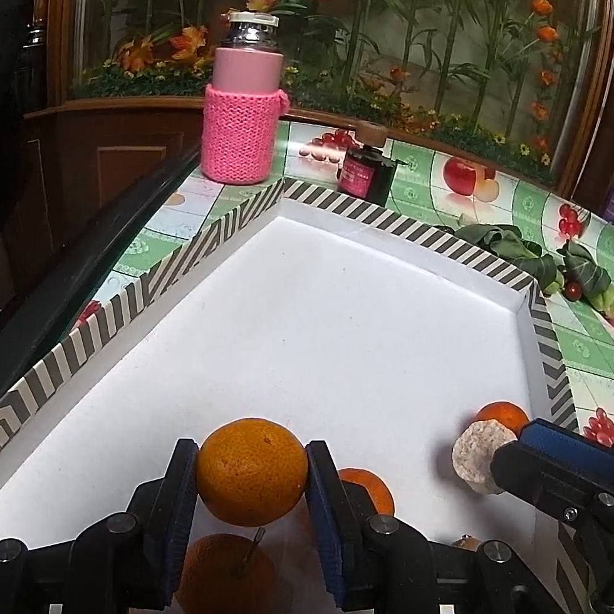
Operator: For the small dark jar at (364, 168) and the held orange at (252, 470) to be equally far from the camera by moving only the held orange at (252, 470), should the held orange at (252, 470) go away from the camera or toward the camera?
Robot: away from the camera
Operator: In a horizontally flipped copy of this photo, which side of the small dark jar at (364, 168) would the stem at (254, 544) be on: left or right?
Robot: right
Operator: Which way does the small dark jar at (364, 168) slide in the picture if it's pulled toward the stem at (254, 544), left or right?
Robot: left
